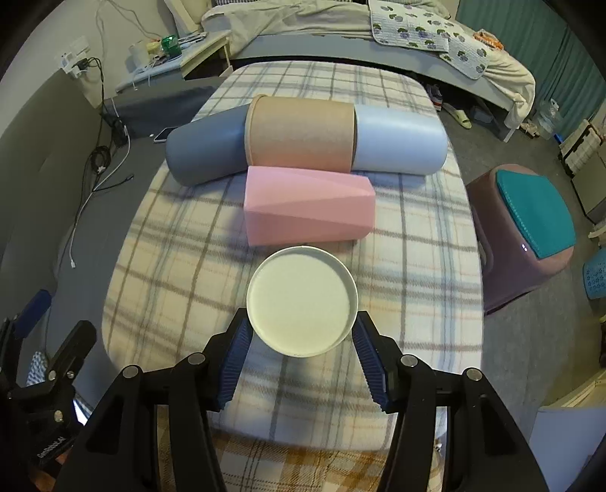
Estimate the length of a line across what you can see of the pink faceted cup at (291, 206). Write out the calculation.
Actual size ≈ 9.6 cm
Edge pixels: (243, 206), (375, 206)
Size in pixels = 375 − 243 = 132 px
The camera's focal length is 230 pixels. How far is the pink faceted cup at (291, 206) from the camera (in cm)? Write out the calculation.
Depth = focal length × actual size ÷ size in pixels = 230 × 9.6 ÷ 132 = 16.7 cm
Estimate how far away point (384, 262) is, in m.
0.199
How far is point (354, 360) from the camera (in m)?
0.168
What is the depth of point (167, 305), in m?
0.187
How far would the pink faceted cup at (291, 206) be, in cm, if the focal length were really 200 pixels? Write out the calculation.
Depth = focal length × actual size ÷ size in pixels = 200 × 9.6 ÷ 132 = 14.5 cm
